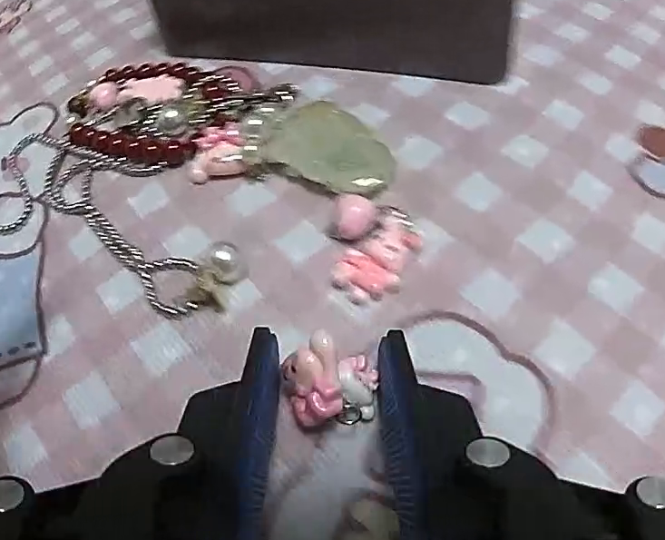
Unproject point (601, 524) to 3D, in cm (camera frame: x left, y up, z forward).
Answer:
(-3.7, -3.6, 6.6)

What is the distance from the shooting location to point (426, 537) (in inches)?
2.58

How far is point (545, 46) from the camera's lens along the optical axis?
19.4 centimetres

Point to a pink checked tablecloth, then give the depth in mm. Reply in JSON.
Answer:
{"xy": [600, 198], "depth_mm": 152}

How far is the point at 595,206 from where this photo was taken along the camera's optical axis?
0.15 metres

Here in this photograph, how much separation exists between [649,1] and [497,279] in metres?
0.17

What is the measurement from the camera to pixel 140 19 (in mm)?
237

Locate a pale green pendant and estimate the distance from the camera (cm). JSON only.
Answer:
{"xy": [337, 152], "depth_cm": 16.5}

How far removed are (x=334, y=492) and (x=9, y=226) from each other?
0.14 metres

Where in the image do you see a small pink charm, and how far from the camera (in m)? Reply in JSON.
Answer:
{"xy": [323, 379], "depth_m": 0.129}

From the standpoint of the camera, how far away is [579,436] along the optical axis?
11.6cm

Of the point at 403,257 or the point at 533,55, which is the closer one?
the point at 403,257

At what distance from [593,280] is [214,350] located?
0.329ft

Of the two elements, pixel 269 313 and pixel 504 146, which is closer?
pixel 269 313

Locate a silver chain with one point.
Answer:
(110,234)

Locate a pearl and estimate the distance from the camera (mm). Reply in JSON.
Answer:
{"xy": [225, 259], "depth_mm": 150}

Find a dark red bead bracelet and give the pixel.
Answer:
[137, 139]

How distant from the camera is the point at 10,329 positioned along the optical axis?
14.7 centimetres

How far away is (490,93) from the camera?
0.18m

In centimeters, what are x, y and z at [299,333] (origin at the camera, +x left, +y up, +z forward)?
(0.8, -1.6, 13.9)

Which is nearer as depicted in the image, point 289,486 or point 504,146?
point 289,486

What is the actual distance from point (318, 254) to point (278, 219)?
0.02m

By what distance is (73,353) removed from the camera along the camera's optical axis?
0.14 meters
